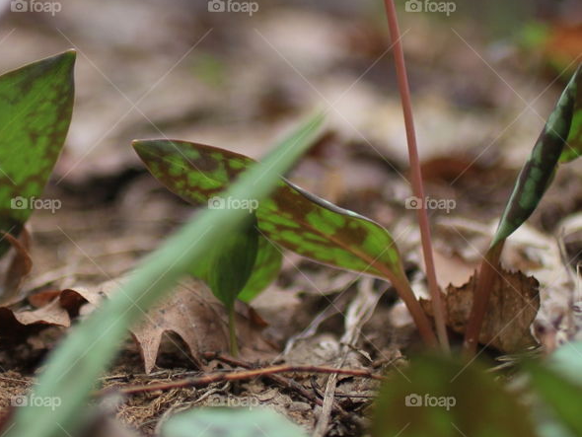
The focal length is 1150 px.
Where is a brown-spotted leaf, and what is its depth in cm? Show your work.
Position in the image: (277, 210)
Endpoints: (133, 142), (401, 266)
Span in the image = sqrt((401 - 133)^2 + (266 - 142)^2) = 295 px
Actual span ≈ 6.1 cm
Depth = focal length * actual span / span in the image = 1150 * 6.1 / 295 = 23.8 cm
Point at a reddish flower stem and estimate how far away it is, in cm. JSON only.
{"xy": [401, 90], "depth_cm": 23.7}
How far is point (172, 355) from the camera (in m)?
0.271
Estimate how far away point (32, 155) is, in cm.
26.4
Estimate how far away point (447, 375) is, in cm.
15.9
